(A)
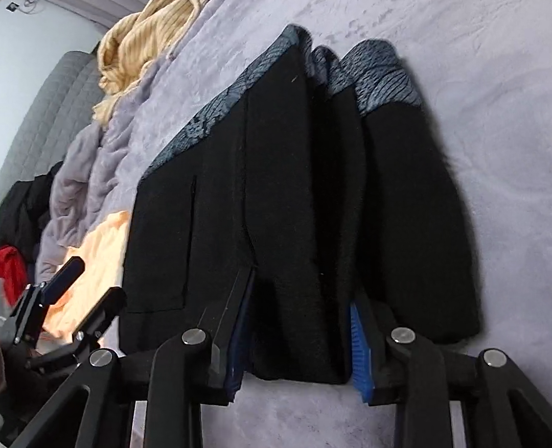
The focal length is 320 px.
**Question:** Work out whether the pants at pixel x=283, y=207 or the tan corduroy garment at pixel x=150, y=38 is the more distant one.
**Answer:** tan corduroy garment

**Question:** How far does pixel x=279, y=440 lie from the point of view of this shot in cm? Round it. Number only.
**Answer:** 16

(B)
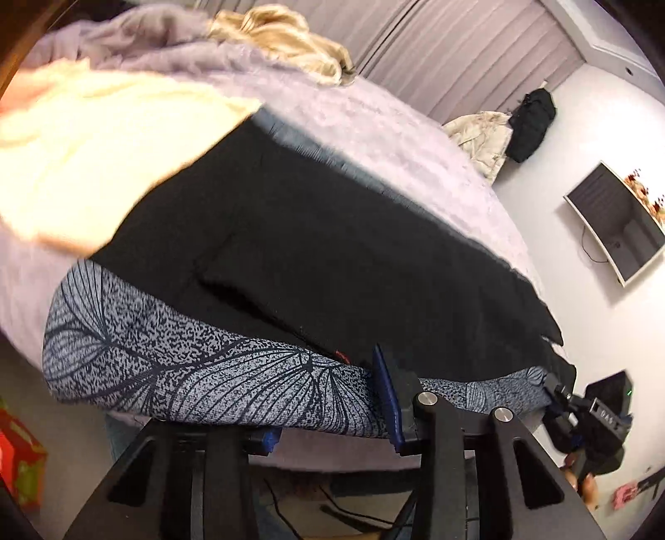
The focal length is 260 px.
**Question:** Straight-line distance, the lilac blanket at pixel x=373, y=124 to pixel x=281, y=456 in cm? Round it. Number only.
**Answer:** 67

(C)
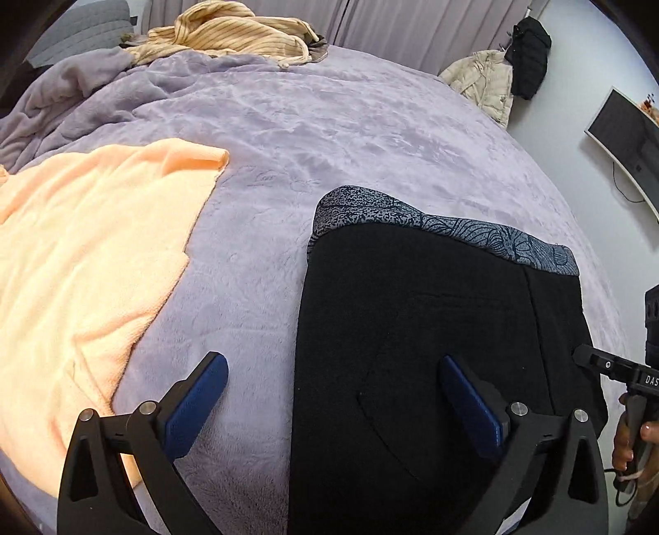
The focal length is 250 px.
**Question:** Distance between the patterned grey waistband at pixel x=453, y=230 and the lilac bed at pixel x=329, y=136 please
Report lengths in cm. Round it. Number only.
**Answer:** 22

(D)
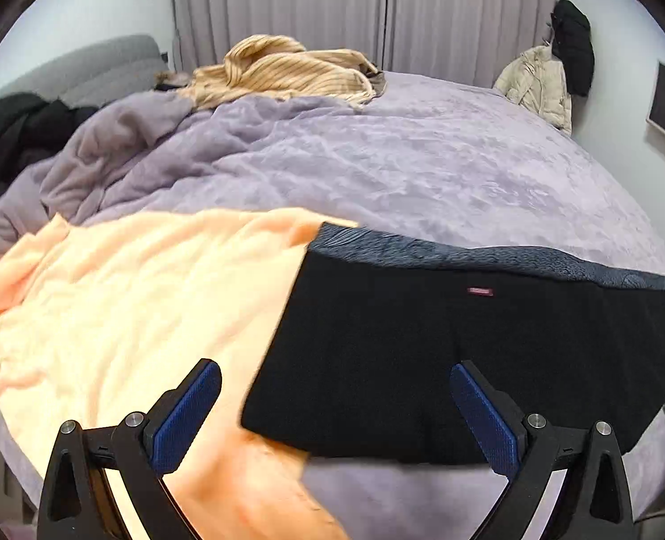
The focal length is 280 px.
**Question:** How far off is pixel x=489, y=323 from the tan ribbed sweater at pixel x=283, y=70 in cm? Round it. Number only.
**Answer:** 78

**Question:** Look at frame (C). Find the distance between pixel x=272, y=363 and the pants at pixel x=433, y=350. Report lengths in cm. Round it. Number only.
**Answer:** 8

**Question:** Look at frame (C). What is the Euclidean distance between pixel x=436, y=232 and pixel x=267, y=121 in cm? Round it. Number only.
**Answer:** 26

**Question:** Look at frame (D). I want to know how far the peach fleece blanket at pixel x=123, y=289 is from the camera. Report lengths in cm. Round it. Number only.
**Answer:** 21

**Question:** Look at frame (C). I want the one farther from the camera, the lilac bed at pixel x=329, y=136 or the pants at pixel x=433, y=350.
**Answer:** lilac bed

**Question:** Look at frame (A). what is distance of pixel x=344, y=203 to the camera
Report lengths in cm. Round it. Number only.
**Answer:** 13

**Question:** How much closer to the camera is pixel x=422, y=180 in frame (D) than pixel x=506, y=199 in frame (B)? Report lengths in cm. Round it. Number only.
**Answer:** 128

